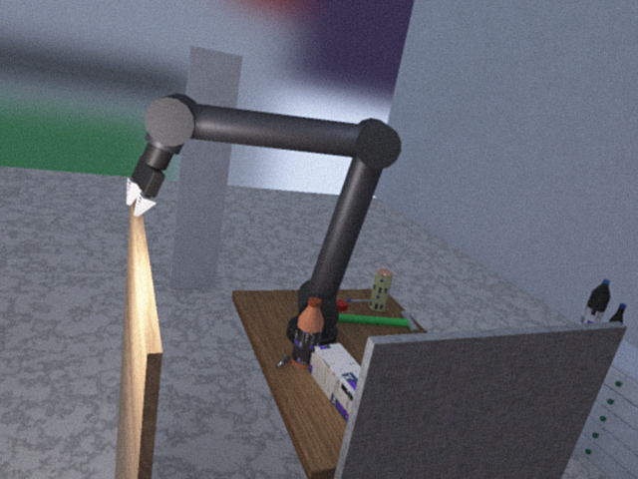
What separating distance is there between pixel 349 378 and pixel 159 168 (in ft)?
2.103

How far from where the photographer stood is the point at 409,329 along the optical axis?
145.5 cm

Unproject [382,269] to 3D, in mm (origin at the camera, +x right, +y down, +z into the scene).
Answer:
(200, 96, 1540)

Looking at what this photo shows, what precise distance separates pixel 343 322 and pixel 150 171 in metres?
0.684

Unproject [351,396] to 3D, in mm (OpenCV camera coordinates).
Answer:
(69, 330, 1029)

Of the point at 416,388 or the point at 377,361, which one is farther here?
the point at 416,388

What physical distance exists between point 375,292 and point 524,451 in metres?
0.685

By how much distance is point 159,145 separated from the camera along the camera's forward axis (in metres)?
1.120

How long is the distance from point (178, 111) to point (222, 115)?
0.093 m

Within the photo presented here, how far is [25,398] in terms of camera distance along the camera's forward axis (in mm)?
2116

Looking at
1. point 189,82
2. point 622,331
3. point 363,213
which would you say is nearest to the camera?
point 622,331

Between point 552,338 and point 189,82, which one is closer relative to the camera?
point 552,338

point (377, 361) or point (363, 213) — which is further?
point (363, 213)

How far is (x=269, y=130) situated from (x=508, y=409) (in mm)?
760

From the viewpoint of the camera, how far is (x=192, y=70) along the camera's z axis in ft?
9.046

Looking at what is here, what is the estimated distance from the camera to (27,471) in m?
1.791

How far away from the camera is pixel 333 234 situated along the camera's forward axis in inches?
47.90

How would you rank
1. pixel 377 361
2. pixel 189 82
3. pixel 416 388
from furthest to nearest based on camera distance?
1. pixel 189 82
2. pixel 416 388
3. pixel 377 361

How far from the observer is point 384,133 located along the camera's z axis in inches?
43.66

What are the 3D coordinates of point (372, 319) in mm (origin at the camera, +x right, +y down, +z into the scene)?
(160, 240, 1459)

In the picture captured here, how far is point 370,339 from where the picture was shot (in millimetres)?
704

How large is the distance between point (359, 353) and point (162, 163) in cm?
68.7

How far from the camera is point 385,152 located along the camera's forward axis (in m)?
1.124
